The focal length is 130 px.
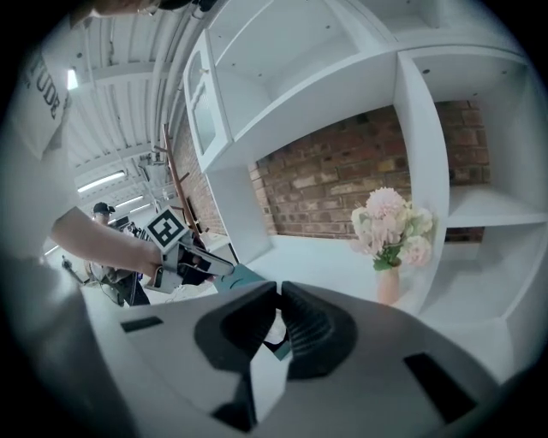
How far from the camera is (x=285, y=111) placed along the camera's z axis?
236 mm

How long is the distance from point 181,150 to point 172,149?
925 millimetres

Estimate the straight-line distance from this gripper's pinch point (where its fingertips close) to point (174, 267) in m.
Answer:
0.20

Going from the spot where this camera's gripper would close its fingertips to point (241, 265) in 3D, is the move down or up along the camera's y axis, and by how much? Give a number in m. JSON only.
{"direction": "down", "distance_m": 0.155}

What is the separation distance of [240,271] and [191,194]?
2.16 metres

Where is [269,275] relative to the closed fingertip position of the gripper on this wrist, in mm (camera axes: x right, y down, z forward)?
(-31, 200, 434)

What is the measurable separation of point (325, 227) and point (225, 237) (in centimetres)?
108.3

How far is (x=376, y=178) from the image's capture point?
0.39m

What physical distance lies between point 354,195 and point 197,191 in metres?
1.97

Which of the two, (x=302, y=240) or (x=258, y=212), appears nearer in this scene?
(x=302, y=240)

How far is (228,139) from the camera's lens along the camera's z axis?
0.32m

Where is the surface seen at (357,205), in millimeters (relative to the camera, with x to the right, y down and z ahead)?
(315, -50, 465)

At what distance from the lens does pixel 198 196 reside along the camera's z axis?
5.775 feet

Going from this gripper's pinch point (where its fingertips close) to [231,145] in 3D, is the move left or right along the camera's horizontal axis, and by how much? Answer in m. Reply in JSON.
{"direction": "left", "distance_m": 0.133}

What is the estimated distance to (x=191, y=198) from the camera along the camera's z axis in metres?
2.13

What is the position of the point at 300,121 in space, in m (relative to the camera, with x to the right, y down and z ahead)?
(0.062, -0.264, 0.299)

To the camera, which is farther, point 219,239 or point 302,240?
point 219,239

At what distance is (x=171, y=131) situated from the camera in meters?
1.66

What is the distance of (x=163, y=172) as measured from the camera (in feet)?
9.82

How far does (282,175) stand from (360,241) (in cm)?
54.0

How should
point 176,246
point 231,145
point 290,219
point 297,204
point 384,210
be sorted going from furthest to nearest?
point 290,219 > point 297,204 > point 231,145 > point 176,246 > point 384,210

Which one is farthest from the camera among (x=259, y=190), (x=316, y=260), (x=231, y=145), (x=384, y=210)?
(x=259, y=190)

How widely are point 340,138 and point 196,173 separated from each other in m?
1.73

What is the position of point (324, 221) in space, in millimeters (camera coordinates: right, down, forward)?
(222, 17, 591)

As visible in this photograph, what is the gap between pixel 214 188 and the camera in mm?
563

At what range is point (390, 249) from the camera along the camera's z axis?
0.572 feet

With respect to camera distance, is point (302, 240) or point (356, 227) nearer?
point (356, 227)
